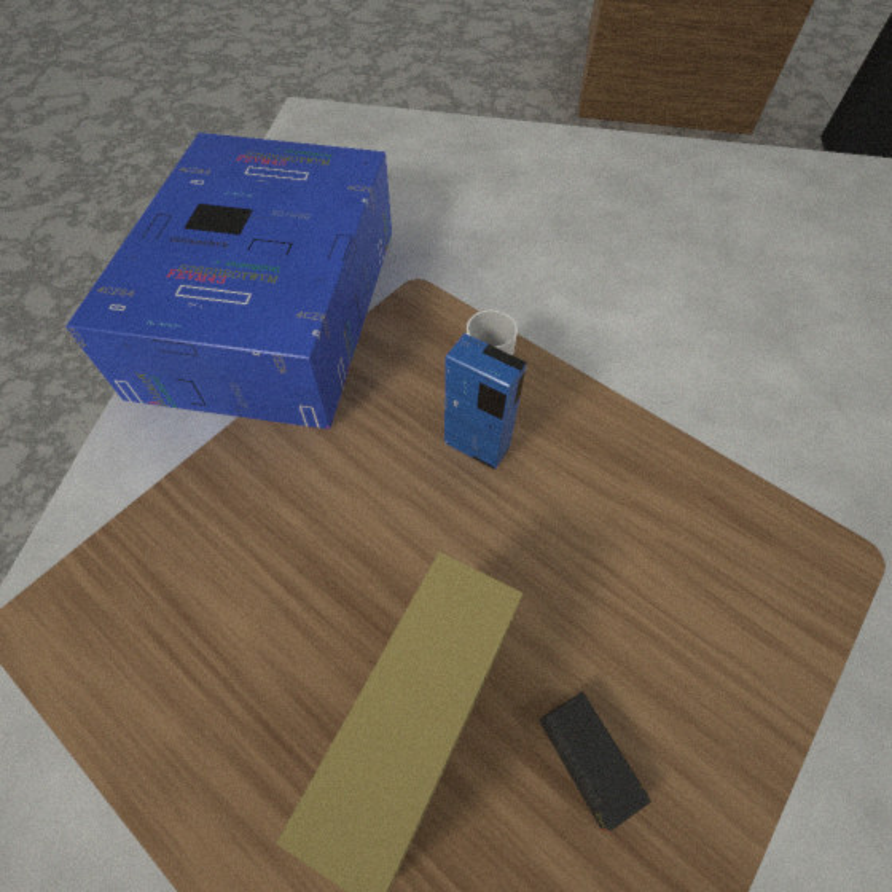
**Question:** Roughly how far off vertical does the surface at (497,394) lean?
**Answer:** 0°

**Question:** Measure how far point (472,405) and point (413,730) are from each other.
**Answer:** 0.17 m

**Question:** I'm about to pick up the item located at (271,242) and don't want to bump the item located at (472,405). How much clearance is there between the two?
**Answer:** 0.07 m

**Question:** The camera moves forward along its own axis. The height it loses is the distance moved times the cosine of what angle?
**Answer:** 32°

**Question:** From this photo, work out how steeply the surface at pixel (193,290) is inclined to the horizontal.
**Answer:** 0°

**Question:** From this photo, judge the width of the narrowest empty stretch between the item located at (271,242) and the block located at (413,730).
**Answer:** 0.13 m

